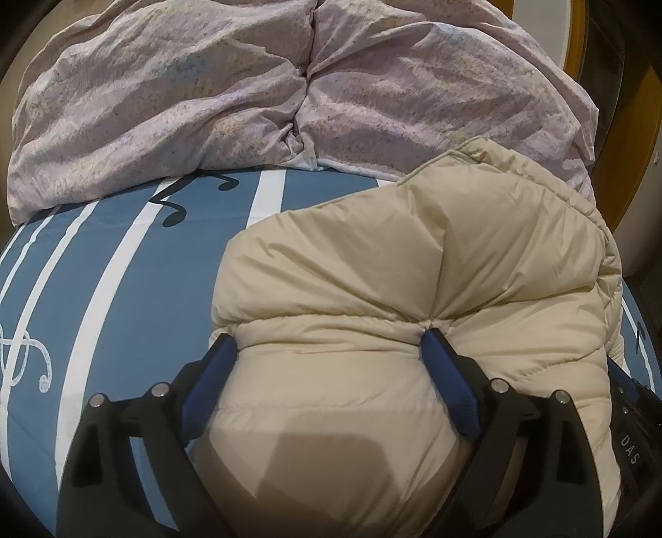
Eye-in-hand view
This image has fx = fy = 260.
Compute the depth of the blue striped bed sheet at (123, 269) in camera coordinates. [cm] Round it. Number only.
16
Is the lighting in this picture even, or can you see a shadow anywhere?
The lighting is a little uneven, with a soft shadow falling across the lower part of the puffy item.
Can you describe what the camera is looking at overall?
The camera looks down at a bed with a blue cover that has white stripes and musical notes on it. A beige quilted item is in front, with dark gripper fingers reaching in at the bottom, and a crumpled pale lilac fabric lies behind it.
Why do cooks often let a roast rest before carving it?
Resting lets the juices settle back through the meat, so less runs out when it is cut.
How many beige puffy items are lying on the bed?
There is one beige puffy item on the bed.
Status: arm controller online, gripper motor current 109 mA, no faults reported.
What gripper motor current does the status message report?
The reported gripper motor current is 109 mA.
